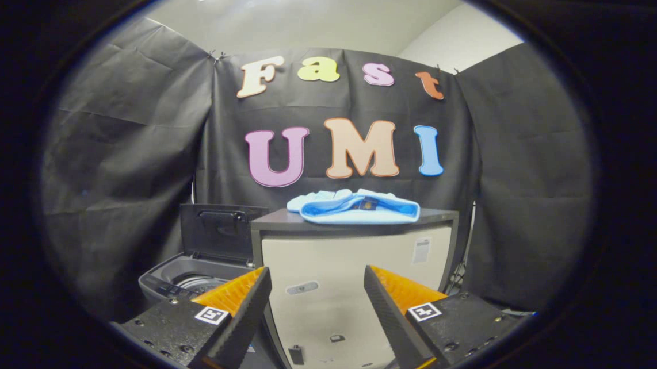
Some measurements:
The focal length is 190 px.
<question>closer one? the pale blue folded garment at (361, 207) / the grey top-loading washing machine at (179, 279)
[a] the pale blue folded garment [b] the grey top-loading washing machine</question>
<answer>a</answer>
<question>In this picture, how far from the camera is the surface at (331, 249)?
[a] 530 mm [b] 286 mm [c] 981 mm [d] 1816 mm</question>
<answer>b</answer>
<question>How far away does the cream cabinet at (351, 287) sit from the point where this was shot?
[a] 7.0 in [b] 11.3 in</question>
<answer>b</answer>
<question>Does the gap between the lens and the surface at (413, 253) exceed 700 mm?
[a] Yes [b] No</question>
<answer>b</answer>
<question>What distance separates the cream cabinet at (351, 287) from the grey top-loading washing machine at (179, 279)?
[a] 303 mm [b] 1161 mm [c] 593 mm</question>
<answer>c</answer>
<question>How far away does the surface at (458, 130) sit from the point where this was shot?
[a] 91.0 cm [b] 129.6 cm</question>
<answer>a</answer>
